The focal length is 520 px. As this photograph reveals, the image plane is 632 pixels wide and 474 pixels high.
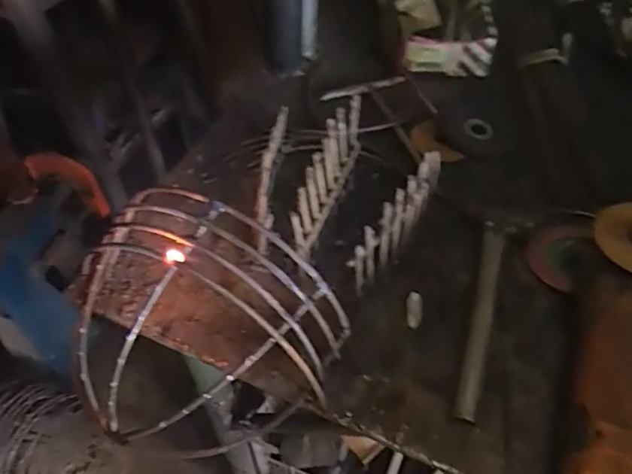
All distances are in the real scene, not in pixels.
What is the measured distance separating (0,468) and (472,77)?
130.8 centimetres

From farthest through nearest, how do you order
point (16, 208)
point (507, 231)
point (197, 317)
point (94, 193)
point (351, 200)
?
point (94, 193) → point (16, 208) → point (351, 200) → point (507, 231) → point (197, 317)

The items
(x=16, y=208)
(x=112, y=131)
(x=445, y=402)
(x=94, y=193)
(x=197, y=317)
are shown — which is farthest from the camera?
(x=112, y=131)

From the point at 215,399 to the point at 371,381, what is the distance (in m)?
0.39

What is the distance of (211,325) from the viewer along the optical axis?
48.4 centimetres

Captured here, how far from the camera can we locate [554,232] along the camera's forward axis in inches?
21.87

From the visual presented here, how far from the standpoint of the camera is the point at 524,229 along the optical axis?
0.54 m

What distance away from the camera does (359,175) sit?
2.018 feet

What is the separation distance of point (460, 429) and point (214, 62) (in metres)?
1.41

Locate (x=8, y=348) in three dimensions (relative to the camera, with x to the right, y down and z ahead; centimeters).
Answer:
(-79.2, 28.8, 133.1)

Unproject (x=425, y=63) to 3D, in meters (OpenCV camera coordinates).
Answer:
(0.148, -0.235, 0.699)

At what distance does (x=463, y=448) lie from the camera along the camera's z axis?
1.397 ft

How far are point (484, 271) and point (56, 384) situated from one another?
3.854ft

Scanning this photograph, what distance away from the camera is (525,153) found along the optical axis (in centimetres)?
65.0

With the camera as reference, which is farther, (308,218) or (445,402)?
(308,218)

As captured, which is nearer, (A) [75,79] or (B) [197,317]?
(B) [197,317]

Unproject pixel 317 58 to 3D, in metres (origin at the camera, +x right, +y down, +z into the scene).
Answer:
(0.002, -0.275, 0.796)

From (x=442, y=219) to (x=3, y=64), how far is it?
1286mm

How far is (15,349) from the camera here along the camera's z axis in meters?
1.32

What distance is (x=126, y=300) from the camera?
1.645 ft

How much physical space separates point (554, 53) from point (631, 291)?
1.373 feet

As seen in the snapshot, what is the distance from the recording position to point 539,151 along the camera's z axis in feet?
2.13

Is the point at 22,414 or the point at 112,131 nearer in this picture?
the point at 22,414
